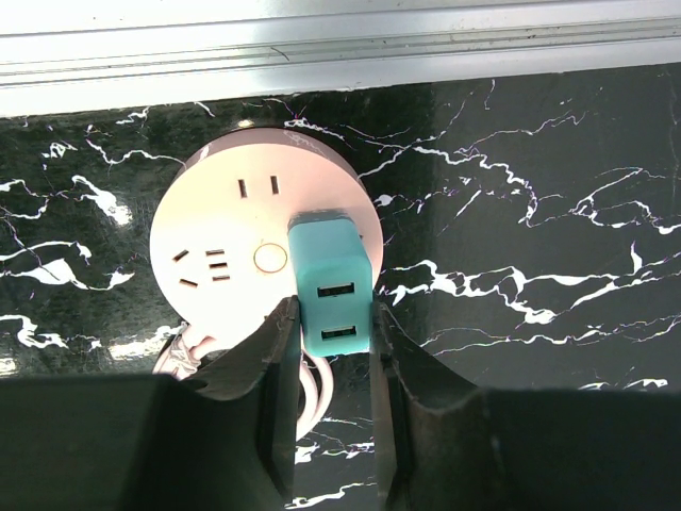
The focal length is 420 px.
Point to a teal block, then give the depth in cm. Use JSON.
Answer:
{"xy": [331, 279], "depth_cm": 14.0}

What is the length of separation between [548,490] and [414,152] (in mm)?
181

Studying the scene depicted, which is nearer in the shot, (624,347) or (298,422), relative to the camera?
(298,422)

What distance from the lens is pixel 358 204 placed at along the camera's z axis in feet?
0.58

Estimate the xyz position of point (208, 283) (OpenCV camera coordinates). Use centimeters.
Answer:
(-5.9, 1.1, 18.2)

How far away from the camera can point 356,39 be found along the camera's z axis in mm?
181

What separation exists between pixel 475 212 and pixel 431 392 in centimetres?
16.2

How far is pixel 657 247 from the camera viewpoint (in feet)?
0.80

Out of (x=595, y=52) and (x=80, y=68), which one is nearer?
(x=80, y=68)

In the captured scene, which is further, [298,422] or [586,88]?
[298,422]

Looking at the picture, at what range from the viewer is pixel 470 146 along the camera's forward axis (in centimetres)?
19.9

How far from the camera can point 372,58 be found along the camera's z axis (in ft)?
0.60

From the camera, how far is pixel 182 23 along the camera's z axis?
17.5cm

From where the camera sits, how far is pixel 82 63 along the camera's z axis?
0.17m

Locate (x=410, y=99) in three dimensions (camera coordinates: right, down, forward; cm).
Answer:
(3.1, -7.2, 18.5)

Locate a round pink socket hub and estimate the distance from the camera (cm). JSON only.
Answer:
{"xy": [213, 229], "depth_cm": 17.1}

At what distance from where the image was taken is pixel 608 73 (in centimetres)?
19.2

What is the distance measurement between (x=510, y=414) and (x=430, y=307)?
8.29 inches

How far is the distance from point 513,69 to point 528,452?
19.5 centimetres
